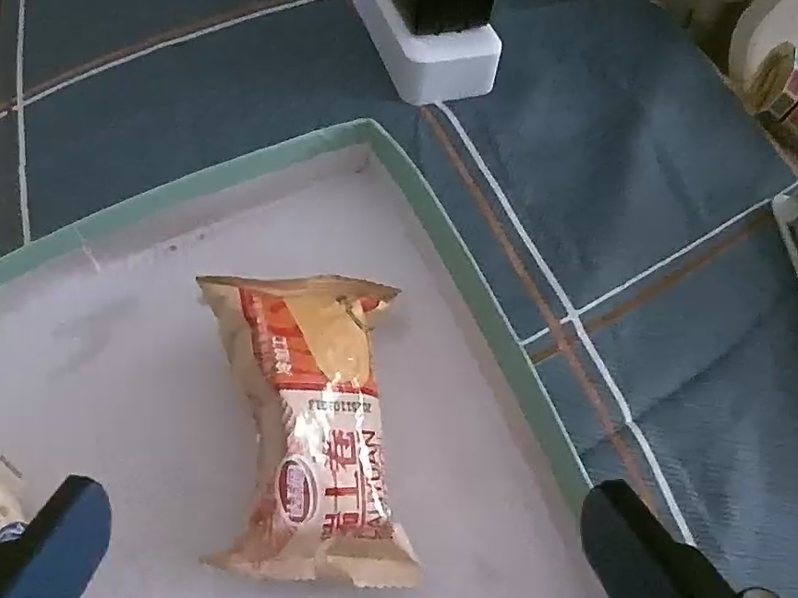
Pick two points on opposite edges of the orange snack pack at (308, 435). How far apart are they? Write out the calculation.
Physical span ~ 9.0 cm
Edge pixels: (303, 277), (314, 581)
Span in pixels = sqrt((314 - 303)**2 + (581 - 277)**2) = 304 px
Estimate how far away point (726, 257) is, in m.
0.212
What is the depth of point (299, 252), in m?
0.214
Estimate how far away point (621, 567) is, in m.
0.081
